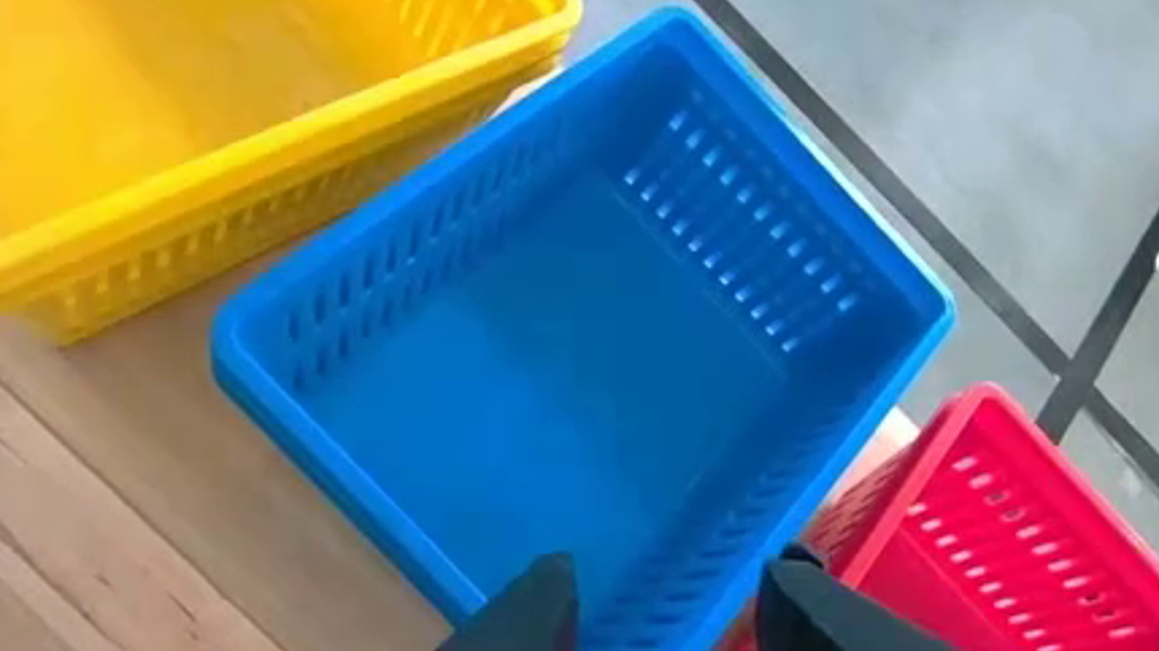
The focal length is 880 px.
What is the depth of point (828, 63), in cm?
153.6
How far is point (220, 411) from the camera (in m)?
0.23
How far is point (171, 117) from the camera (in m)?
0.24
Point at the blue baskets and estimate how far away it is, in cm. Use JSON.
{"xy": [574, 379], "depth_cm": 25.5}
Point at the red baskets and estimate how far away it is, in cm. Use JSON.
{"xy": [979, 622], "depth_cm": 29.1}
